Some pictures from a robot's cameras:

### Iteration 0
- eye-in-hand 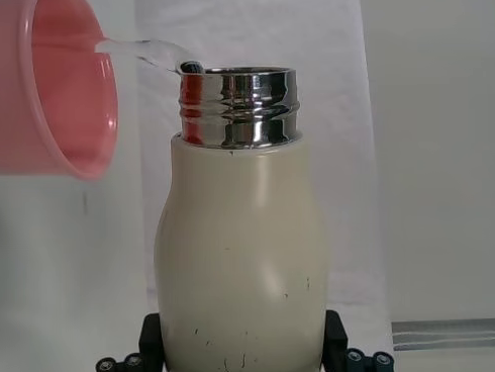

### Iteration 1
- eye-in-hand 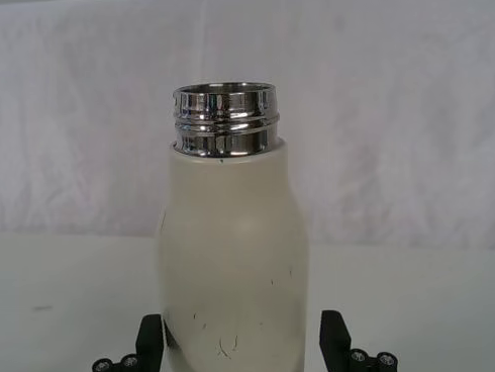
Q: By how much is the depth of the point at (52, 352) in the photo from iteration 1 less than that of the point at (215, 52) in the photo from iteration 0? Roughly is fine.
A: 24 cm
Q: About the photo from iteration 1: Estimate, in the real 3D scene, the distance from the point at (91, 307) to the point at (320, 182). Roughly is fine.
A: Approx. 33 cm
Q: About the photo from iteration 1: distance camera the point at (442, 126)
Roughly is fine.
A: Approx. 51 cm
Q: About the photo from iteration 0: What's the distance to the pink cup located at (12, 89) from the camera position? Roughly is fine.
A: Approx. 11 cm
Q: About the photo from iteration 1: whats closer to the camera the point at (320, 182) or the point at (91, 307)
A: The point at (91, 307)
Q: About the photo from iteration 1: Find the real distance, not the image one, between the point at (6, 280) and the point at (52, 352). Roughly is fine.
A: Approx. 16 cm
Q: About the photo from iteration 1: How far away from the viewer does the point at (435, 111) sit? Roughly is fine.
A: Approx. 50 cm
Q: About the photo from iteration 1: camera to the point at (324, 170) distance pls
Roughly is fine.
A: Approx. 54 cm
